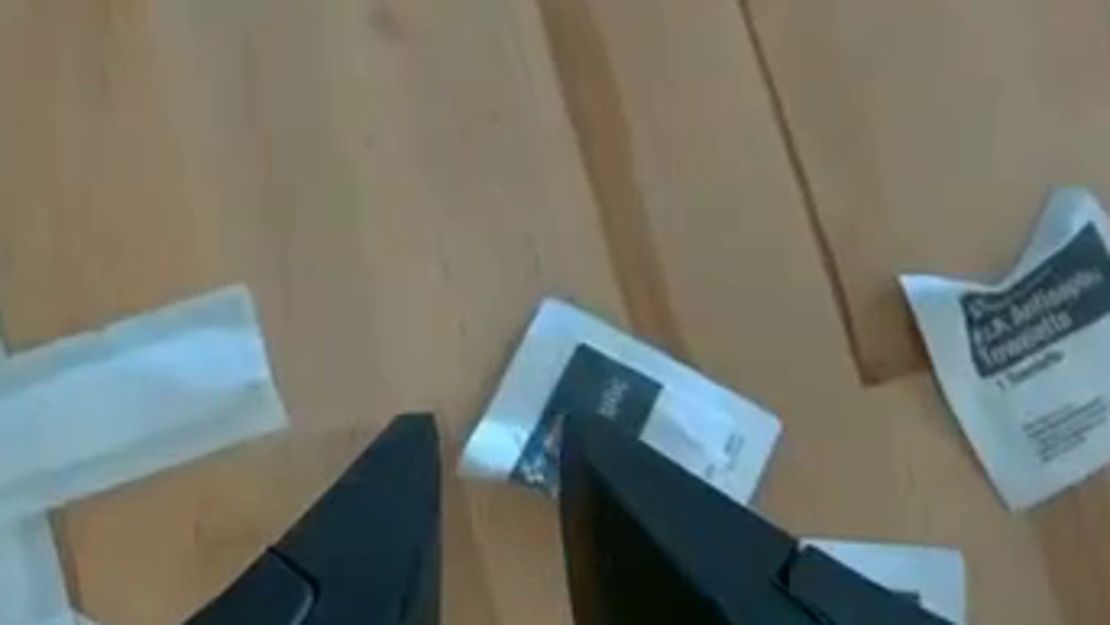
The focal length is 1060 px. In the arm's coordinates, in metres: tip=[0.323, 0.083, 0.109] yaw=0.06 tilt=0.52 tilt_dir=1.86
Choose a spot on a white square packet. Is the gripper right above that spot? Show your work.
White square packet: at (580, 367)
Where the gripper would land: (543, 461)
Offset right in the picture ≈ 0.008 m
Offset up in the picture ≈ 0.020 m
Picture right, in the arm's axes = (cos(yaw), sin(yaw)) = (cos(0.06), sin(0.06)) = (0.998, 0.060)
Picture up, in the arm's axes = (-sin(yaw), cos(yaw)) = (-0.060, 0.998)
Move = offset right × picture right + offset up × picture up = 0.008 × (0.998, 0.060) + 0.020 × (-0.060, 0.998) = (0.007, 0.020) m
Target = tip + move = (0.323, 0.083) + (0.007, 0.020) = (0.330, 0.103) m
Length of the move = √(0.007² + 0.020²) = 0.021 m
Lined up (within 0.02 m)? 0.021 ≥ 0.02, so no
